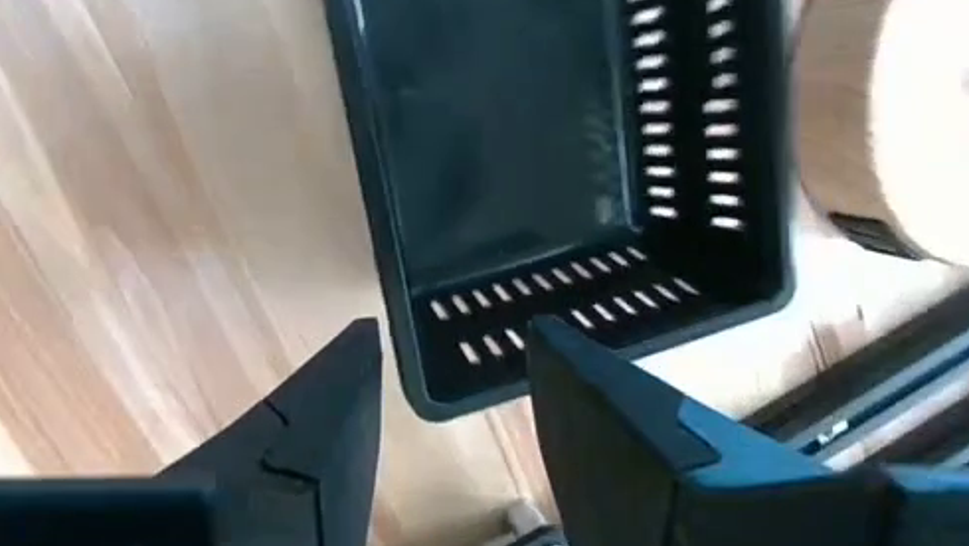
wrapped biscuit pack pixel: Not found
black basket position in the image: [548, 115]
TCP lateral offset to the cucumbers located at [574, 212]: Not in frame
